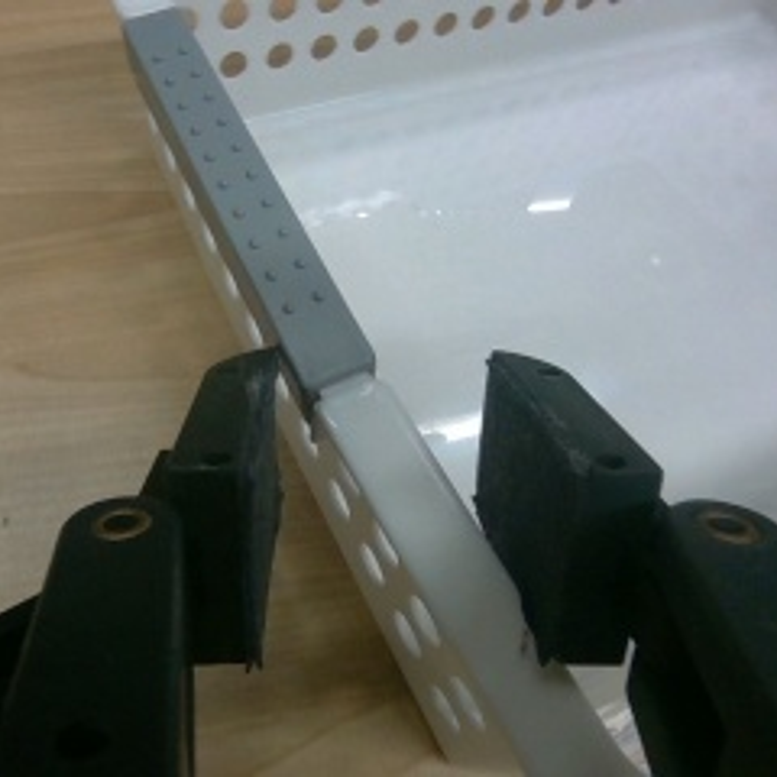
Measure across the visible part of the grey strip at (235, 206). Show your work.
Real span ≈ 1.5 cm
Edge pixels: (209, 221), (277, 184)
Apparent span = √((277 - 209)² + (221 - 184)²) = 77 px
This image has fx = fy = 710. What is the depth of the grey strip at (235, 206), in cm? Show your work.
Distance = focal length × real span / apparent span = 710 × 1.5 / 77 = 13.8 cm
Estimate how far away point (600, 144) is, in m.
0.242
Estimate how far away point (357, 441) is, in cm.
10.0
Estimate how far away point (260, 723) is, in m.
0.145
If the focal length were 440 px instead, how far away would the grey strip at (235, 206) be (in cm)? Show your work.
Distance = focal length × real span / apparent span = 440 × 1.5 / 77 = 8.6 cm
